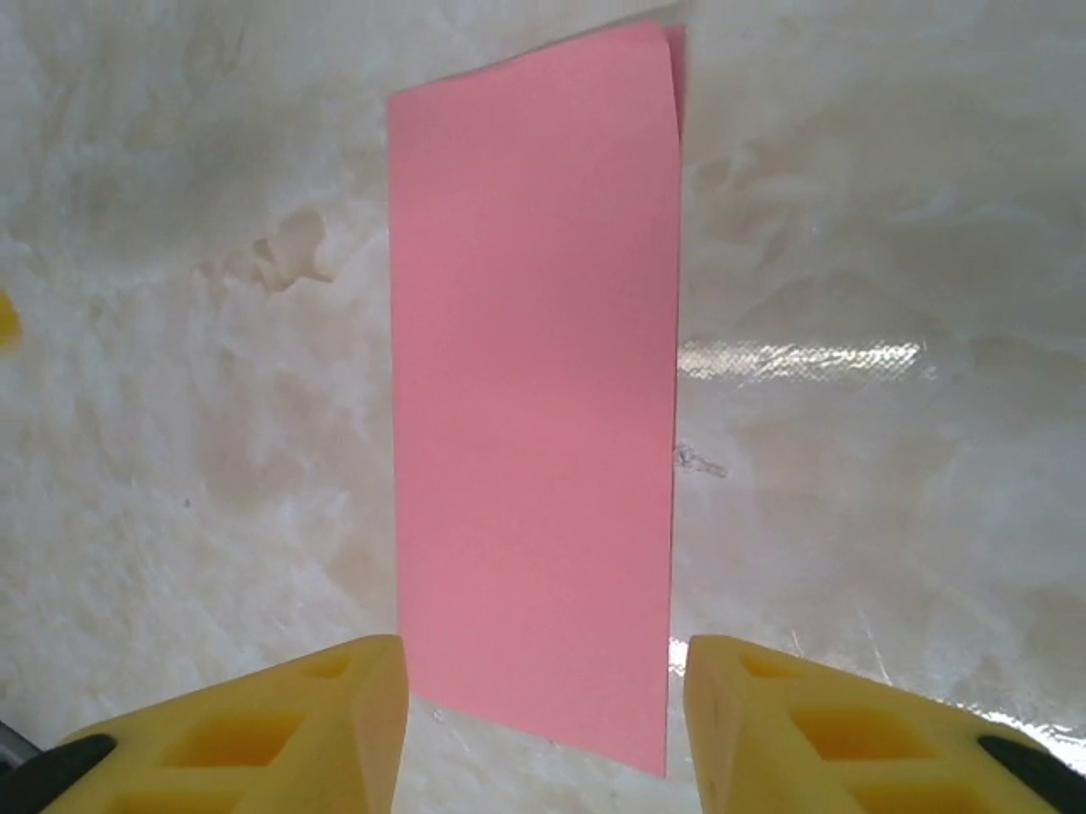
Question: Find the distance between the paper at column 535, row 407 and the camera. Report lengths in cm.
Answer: 18.7

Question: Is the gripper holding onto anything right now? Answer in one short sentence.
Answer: No, its fingers are open with nothing gripped between them.

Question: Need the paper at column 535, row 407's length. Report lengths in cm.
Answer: 19.3

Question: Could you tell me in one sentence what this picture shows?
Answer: A folded pink sheet that looks like paper lies on a glossy, marble-patterned surface, with two yellow gripper fingers reaching in from the bottom of the view.

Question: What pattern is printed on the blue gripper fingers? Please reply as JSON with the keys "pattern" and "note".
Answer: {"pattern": null, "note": "The gripper fingers are yellow, not blue, and no printed pattern is visible on them."}

